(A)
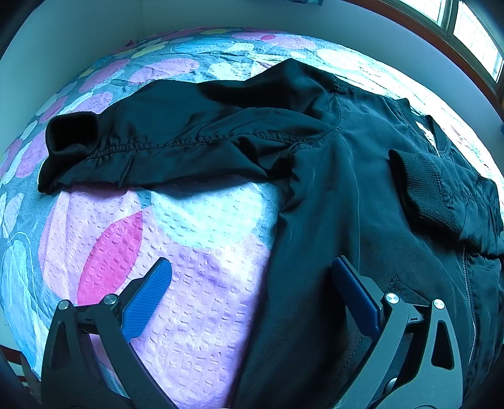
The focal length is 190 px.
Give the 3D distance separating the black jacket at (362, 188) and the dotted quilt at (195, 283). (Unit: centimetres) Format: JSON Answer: {"value_cm": 14.2}
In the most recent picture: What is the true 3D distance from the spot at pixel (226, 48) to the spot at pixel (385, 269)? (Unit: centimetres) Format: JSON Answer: {"value_cm": 47.9}
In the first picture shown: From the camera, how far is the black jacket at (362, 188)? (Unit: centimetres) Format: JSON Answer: {"value_cm": 14.1}
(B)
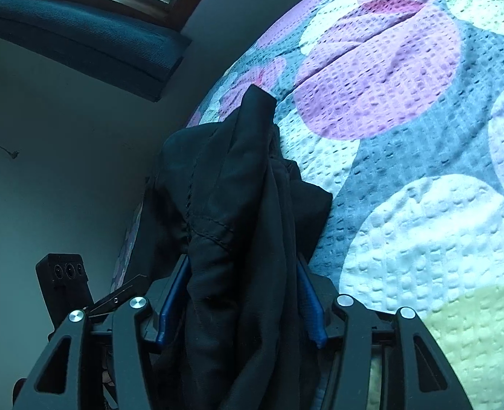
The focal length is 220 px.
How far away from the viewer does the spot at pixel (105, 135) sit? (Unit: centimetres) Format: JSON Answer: {"value_cm": 106.5}
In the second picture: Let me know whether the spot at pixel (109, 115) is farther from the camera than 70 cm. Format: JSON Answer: {"value": true}
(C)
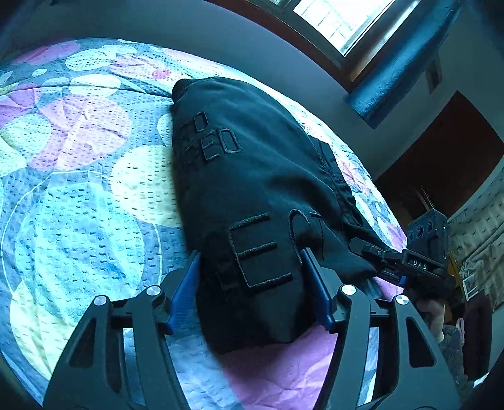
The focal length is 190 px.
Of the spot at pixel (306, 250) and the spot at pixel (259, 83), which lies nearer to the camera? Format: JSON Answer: {"value": "spot at pixel (306, 250)"}
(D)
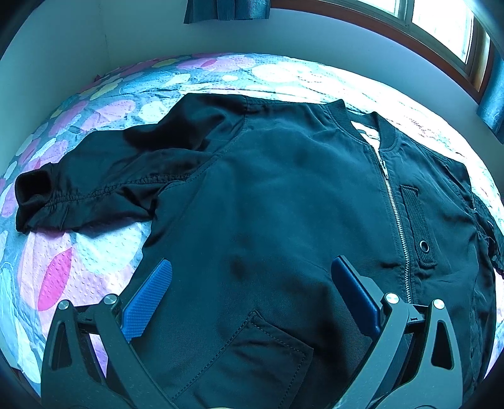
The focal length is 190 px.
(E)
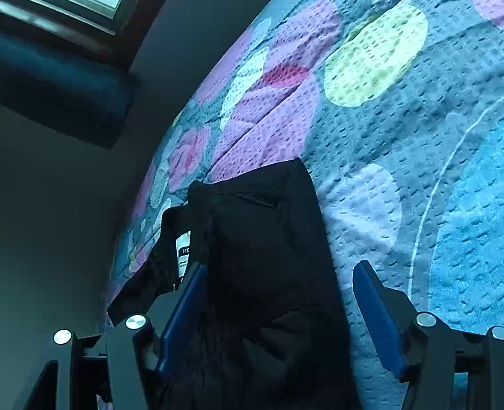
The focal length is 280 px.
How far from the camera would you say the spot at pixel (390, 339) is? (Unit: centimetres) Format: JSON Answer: {"value_cm": 6.7}
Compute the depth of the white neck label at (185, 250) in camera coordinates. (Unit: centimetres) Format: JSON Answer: {"value_cm": 32.9}
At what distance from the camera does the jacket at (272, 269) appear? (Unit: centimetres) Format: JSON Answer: {"value_cm": 17.0}
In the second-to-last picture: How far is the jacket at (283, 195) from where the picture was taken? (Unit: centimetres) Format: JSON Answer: {"value_cm": 17.4}
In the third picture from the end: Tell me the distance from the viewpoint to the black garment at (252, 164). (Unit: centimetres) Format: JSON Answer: {"value_cm": 13.9}
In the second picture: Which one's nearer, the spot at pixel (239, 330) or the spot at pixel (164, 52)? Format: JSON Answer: {"value": "spot at pixel (239, 330)"}
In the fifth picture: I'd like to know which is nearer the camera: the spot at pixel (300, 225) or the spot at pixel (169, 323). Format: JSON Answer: {"value": "spot at pixel (169, 323)"}
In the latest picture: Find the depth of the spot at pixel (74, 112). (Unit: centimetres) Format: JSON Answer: {"value_cm": 65.5}
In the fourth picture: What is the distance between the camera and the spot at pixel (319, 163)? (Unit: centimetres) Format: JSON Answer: {"value_cm": 20.3}
